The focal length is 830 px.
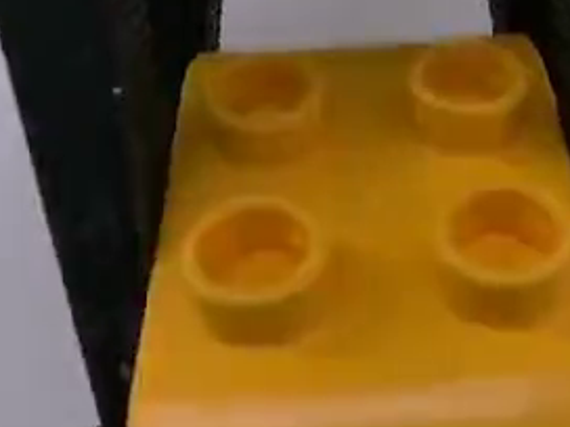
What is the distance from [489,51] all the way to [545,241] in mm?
21

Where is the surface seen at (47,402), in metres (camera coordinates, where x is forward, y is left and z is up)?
(0.124, 0.033, -0.027)

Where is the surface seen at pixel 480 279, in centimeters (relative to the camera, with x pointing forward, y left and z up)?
(6.2, -1.5, -0.5)

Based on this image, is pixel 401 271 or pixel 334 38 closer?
pixel 401 271

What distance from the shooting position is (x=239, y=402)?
63 mm

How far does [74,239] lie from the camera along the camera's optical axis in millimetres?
74

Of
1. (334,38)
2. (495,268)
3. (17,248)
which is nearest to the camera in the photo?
(495,268)

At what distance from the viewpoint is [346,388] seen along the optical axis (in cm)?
6.2

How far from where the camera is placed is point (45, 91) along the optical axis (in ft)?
0.226

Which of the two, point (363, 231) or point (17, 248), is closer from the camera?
point (363, 231)

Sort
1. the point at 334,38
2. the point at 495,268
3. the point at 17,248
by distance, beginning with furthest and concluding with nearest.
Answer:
the point at 334,38
the point at 17,248
the point at 495,268

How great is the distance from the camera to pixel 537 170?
7.1 centimetres

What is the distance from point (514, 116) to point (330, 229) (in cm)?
2.0

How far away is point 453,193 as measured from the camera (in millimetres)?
70

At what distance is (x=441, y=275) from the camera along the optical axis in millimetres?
65

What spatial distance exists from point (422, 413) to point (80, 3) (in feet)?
0.135

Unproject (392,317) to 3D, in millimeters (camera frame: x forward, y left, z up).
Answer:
(65, -9, -8)

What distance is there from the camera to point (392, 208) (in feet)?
0.232

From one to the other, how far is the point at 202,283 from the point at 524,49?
4.0cm

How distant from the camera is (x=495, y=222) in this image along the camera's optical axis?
6.8 cm

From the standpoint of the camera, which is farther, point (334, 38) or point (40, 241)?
point (334, 38)
